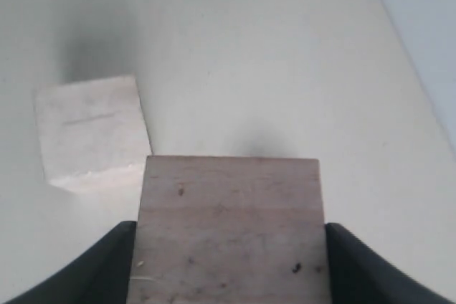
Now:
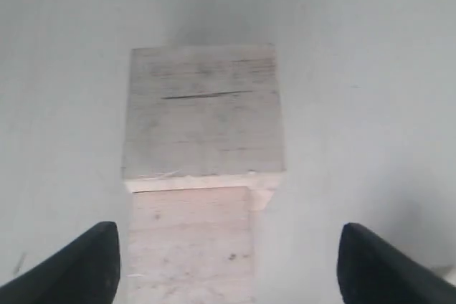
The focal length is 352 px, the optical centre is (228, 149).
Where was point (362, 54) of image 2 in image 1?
[211, 45]
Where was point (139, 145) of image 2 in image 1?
[52, 161]
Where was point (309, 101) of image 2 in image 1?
[177, 90]
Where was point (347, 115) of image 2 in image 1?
[205, 96]
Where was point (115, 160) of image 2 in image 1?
[37, 163]
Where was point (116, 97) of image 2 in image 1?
[25, 112]
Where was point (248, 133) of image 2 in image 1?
[123, 138]
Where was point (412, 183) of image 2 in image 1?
[252, 137]
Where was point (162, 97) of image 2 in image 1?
[60, 125]
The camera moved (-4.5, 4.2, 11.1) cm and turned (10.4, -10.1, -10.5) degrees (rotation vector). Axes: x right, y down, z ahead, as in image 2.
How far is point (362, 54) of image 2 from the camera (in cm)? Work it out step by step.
In image 1: (211, 45)
Lens distortion: small
Corrected for the turn = (211, 45) rotated by (-10.4, 10.1, 10.5) degrees = (286, 115)
Disparity in x = 286 − 362 = -76 px
Pixels from centre = 286 − 228 = 58 px
Depth = (focal length × move right − pixels from centre × move ahead) / disparity = (352 × (-4.5) − 58 × 11.1) / (-76) = (-1584 − 643.8) / (-76) = -2227.8 / (-76) = 29.3 cm
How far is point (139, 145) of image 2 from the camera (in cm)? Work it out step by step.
In image 1: (52, 161)
Lens distortion: small
Corrected for the turn = (52, 161) rotated by (-10.4, 10.1, 10.5) degrees = (117, 197)
Disparity in y = 197 − 145 = 52 px
Pixels from centre = 197 − 149 = 48 px
Depth = (focal length × move down − pixels from centre × move ahead) / disparity = (352 × 4.2 − 48 × 11.1) / 52 = (1478.4 − 532.8) / 52 = 945.6 / 52 = 18.2 cm
